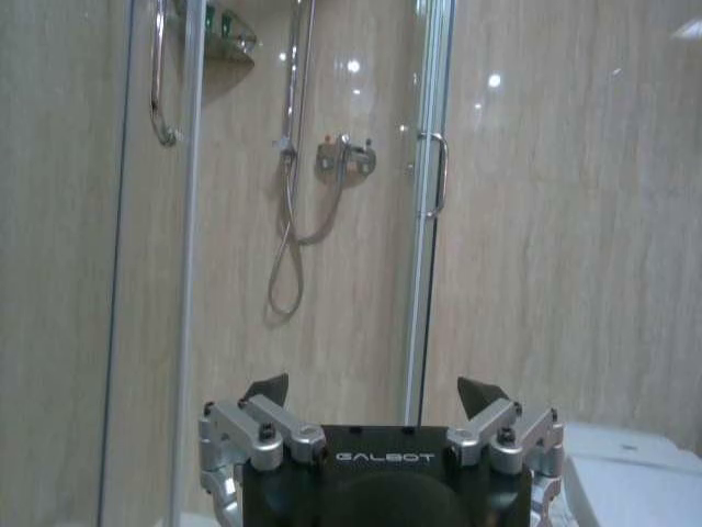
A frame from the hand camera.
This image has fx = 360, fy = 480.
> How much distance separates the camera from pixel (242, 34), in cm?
122.6
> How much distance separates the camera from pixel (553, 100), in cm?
122.7
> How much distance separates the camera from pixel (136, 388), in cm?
102.5
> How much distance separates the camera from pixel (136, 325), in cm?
101.5
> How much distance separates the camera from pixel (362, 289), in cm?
123.7
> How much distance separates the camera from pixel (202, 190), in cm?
120.8
